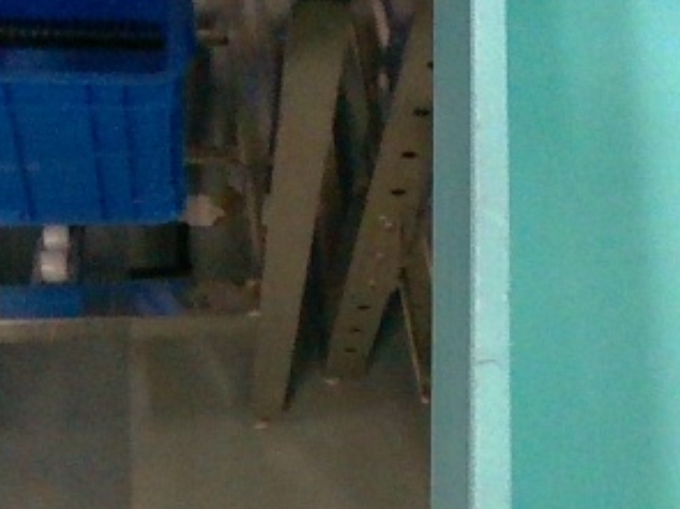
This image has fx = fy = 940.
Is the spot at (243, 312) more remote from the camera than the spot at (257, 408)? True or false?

false

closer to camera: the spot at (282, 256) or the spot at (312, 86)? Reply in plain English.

Of the spot at (282, 256) and the spot at (312, 86), the lower depth value goes to the spot at (312, 86).

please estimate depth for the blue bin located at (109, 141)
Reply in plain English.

The distance from the camera to the blue bin located at (109, 141) comes out to 80.9 cm.

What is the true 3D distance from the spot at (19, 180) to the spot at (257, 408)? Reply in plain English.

The 3D distance between the spot at (19, 180) and the spot at (257, 408) comes to 35.1 cm.

